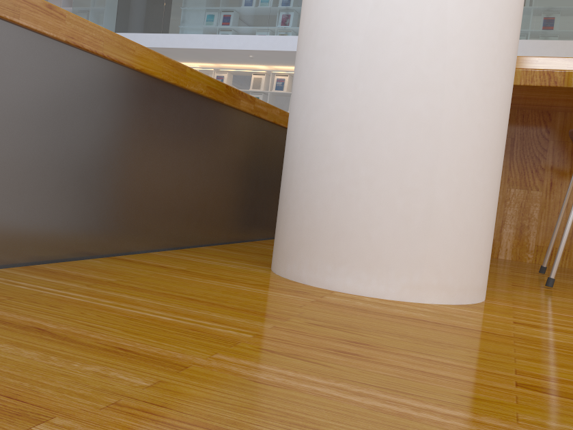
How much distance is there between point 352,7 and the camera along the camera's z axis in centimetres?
105

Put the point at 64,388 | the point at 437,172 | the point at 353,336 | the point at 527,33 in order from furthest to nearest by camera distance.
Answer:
1. the point at 527,33
2. the point at 437,172
3. the point at 353,336
4. the point at 64,388

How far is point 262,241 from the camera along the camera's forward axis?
1833 millimetres

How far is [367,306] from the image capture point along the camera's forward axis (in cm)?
95

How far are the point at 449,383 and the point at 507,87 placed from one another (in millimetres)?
694

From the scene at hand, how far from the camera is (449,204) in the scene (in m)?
1.04

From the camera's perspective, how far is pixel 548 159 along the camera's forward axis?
87.1 inches

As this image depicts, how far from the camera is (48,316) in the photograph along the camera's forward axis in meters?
0.65

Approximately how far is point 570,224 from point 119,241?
1.05 m

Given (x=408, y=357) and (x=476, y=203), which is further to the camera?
(x=476, y=203)

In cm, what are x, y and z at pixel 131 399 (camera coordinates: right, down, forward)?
(-11, 14, 44)

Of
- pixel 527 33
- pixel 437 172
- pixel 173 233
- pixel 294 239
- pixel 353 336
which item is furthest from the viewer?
pixel 527 33

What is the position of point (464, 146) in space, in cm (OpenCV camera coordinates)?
(30, -12, 104)

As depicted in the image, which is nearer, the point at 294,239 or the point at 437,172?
the point at 437,172

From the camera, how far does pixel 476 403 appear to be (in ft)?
1.76

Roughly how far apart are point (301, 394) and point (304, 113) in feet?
2.33

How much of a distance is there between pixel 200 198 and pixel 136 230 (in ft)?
0.88

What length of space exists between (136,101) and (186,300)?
51cm

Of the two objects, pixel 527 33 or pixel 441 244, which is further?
pixel 527 33

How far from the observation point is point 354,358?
0.63 m

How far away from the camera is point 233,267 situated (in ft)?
3.94

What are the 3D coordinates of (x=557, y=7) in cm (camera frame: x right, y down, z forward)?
(338, -259, 764)

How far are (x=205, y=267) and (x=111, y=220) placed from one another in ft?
0.66
